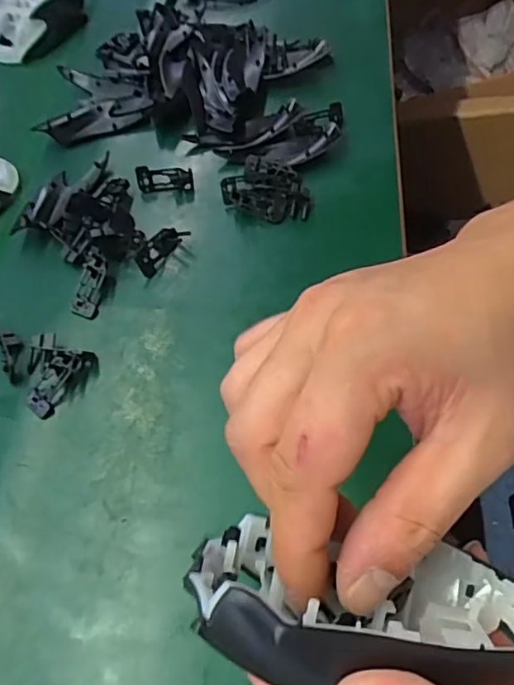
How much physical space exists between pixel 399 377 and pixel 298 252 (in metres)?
0.272

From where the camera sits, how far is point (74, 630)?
12.00 inches

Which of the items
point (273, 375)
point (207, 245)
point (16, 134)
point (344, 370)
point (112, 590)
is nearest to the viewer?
point (344, 370)

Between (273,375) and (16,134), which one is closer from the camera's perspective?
(273,375)

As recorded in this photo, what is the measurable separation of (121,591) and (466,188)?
0.943 metres

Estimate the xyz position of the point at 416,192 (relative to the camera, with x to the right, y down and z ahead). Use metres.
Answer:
(0.285, -0.268, 1.032)

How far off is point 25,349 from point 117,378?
0.223ft

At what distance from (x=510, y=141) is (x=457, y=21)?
592 mm

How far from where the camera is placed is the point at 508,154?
989mm

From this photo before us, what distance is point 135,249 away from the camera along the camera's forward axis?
1.392 feet

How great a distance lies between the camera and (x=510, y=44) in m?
1.386

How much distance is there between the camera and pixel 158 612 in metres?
0.308

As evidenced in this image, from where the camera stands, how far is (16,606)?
0.312 meters

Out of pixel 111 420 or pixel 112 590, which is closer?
pixel 112 590

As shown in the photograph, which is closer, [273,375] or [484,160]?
[273,375]

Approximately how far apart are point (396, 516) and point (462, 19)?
1.531m

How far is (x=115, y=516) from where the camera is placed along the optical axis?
0.334 metres

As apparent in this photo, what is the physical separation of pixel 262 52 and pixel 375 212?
19.0 centimetres

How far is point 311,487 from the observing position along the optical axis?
0.557ft

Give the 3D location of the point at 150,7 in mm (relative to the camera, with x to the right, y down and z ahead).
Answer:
(-99, -314, 553)

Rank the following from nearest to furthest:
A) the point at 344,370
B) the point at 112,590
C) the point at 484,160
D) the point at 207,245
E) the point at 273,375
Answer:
1. the point at 344,370
2. the point at 273,375
3. the point at 112,590
4. the point at 207,245
5. the point at 484,160

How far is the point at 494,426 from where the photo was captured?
0.177 metres

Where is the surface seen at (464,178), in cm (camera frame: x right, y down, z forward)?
(36.7, -28.9, 102.2)
